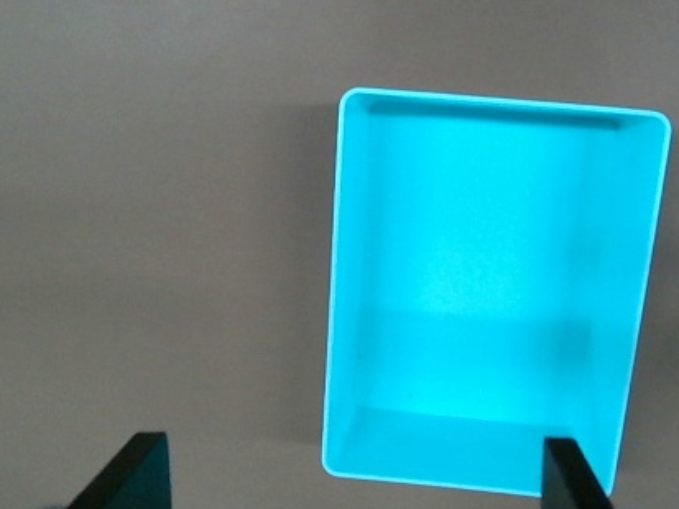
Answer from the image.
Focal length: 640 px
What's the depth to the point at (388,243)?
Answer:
It's about 55.6 centimetres away.
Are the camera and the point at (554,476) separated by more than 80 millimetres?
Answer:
Yes.
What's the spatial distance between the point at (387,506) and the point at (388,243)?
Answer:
It's about 25.9 centimetres.
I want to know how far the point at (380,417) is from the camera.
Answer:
Its depth is about 59.2 centimetres.
